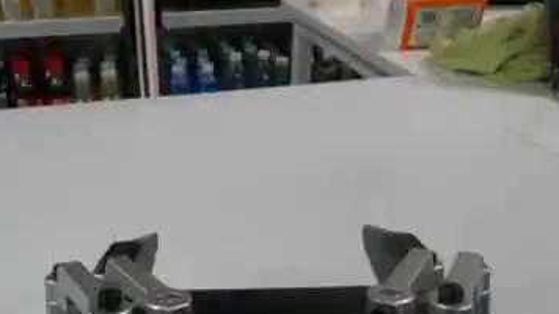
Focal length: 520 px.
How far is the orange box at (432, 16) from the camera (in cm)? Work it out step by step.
Actual size ≈ 15.5 cm
Endpoints: (387, 19), (481, 14)
Apparent size = √((481 − 387)² + (19 − 14)²) = 94 px
Depth = focal length × actual size ÷ apparent size = 520 × 15.5 ÷ 94 = 85.7 cm
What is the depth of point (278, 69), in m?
1.492
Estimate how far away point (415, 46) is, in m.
0.872
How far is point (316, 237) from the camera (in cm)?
39.6
